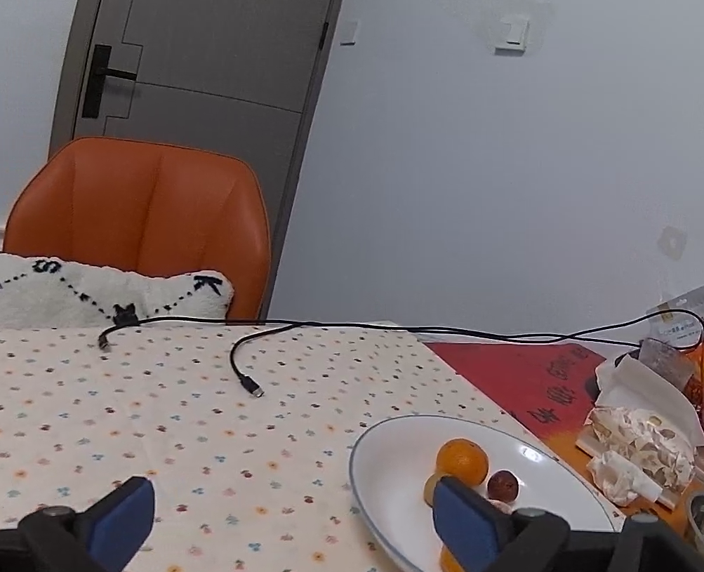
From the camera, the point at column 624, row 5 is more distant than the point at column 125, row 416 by 533 mm.
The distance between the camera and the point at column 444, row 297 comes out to 1302 mm.
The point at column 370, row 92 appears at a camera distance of 1580 mm.
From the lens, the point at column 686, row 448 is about 445 mm away.
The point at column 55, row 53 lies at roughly 1291 mm from the camera.
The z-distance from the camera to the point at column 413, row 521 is 332 mm.
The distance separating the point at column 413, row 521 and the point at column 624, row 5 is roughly 1104 mm.
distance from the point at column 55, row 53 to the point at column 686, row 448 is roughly 1731 mm
